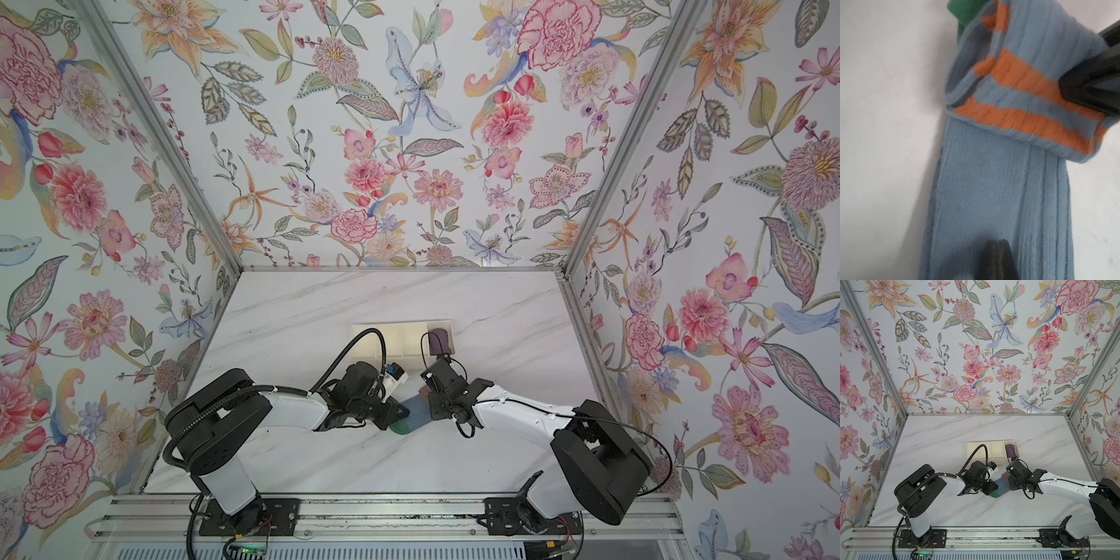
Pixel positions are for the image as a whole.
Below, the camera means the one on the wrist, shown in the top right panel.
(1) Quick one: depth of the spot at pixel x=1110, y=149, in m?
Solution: 0.166 m.
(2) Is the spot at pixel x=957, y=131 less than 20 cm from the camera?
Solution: Yes.
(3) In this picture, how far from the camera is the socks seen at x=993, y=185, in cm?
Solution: 10.6 cm.
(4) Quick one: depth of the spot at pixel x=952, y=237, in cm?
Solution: 9.3 cm.
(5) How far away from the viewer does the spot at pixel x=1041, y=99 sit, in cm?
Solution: 10.4 cm.
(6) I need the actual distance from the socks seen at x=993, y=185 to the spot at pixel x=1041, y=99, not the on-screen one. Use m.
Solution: 0.048 m.
